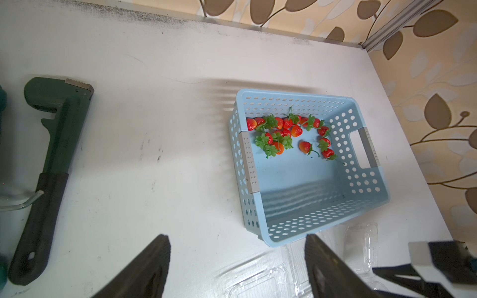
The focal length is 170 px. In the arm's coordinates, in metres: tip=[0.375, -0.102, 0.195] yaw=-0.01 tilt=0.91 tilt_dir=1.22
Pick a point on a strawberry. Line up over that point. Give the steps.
Strawberry: pixel (297, 130)
Going straight down, the gripper lands at: (190, 226)
Gap right in the picture ≈ 0.210 m
Gap up in the picture ≈ 0.178 m
Picture right, in the arm's axes = (cos(yaw), sin(yaw)) = (cos(-0.01), sin(-0.01)) = (1.000, -0.010)
Picture up, in the arm's axes = (-sin(yaw), cos(yaw)) = (0.010, 1.000)
Move = gap right × picture right + gap up × picture up = 0.210 × (1.000, -0.010) + 0.178 × (0.010, 1.000) = (0.212, 0.176) m
Target = tip + move = (0.375, -0.102) + (0.212, 0.176) = (0.587, 0.074) m
Distance to move = √(0.212² + 0.176²) = 0.276 m
Lined up before the move (within 0.02 m)? 0.276 ≥ 0.02, so no
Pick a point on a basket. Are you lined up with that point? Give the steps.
Basket: pixel (302, 193)
Going straight down, the gripper lands at: (190, 226)
Gap right in the picture ≈ 0.218 m
Gap up in the picture ≈ 0.055 m
Picture right, in the arm's axes = (cos(yaw), sin(yaw)) = (cos(-0.01), sin(-0.01)) = (1.000, -0.010)
Picture up, in the arm's axes = (-sin(yaw), cos(yaw)) = (0.010, 1.000)
Move = gap right × picture right + gap up × picture up = 0.218 × (1.000, -0.010) + 0.055 × (0.010, 1.000) = (0.219, 0.053) m
Target = tip + move = (0.375, -0.102) + (0.219, 0.053) = (0.594, -0.049) m
Distance to move = √(0.219² + 0.053²) = 0.225 m
Lined up (within 0.02 m)? 0.225 ≥ 0.02, so no
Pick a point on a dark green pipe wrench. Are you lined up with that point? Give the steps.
Dark green pipe wrench: pixel (63, 97)
Going straight down, the gripper lands at: (190, 226)
Gap right in the picture ≈ -0.179 m
Gap up in the picture ≈ 0.148 m
Picture right, in the arm's axes = (cos(yaw), sin(yaw)) = (cos(-0.01), sin(-0.01)) = (1.000, -0.010)
Picture up, in the arm's axes = (-sin(yaw), cos(yaw)) = (0.010, 1.000)
Move = gap right × picture right + gap up × picture up = -0.179 × (1.000, -0.010) + 0.148 × (0.010, 1.000) = (-0.178, 0.150) m
Target = tip + move = (0.375, -0.102) + (-0.178, 0.150) = (0.197, 0.048) m
Distance to move = √((-0.178)² + 0.150²) = 0.233 m
Lined up (within 0.02 m)? 0.233 ≥ 0.02, so no
